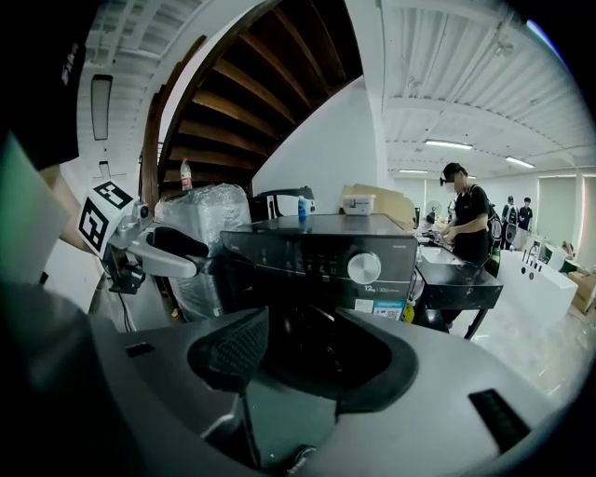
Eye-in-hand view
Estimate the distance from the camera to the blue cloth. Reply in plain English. No blue cloth in view, so I can't say.
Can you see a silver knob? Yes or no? Yes.
